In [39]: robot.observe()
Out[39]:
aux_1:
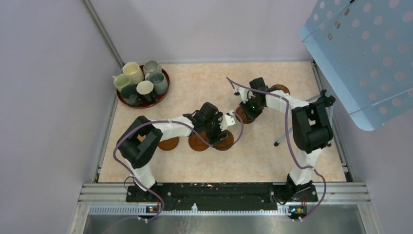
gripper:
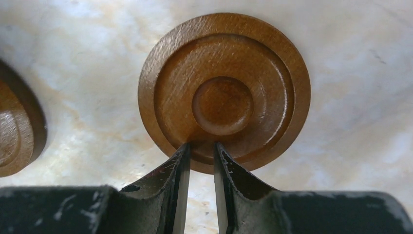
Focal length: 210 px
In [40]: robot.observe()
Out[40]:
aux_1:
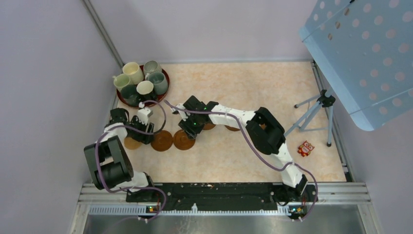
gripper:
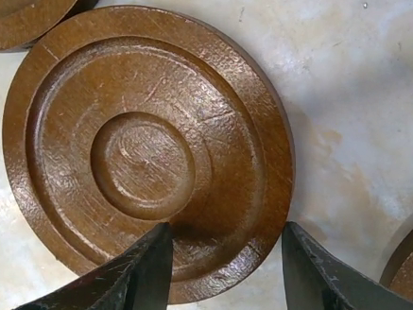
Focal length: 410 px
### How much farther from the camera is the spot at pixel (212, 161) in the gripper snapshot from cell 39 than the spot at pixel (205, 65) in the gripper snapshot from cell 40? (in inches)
1.0 inches

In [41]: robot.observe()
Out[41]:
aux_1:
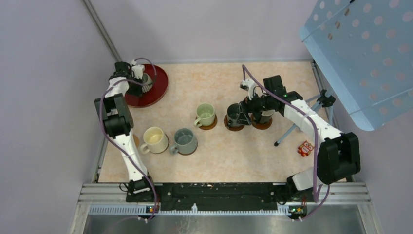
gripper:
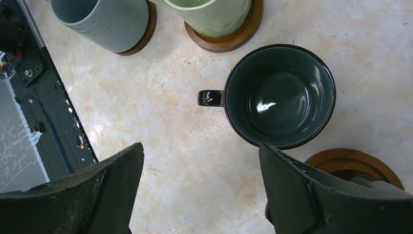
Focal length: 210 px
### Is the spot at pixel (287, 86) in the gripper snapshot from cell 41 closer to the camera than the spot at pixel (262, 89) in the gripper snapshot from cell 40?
no

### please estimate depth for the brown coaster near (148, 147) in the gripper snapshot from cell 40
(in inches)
5.9 inches

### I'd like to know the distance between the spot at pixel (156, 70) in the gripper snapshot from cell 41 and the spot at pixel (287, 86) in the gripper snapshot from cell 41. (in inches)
7.7 inches

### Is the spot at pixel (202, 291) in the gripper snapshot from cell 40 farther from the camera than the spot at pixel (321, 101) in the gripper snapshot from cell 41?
no

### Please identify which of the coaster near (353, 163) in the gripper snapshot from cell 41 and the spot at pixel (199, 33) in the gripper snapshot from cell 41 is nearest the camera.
the coaster near (353, 163) in the gripper snapshot from cell 41

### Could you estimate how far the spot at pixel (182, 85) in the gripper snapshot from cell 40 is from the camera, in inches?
5.4 inches

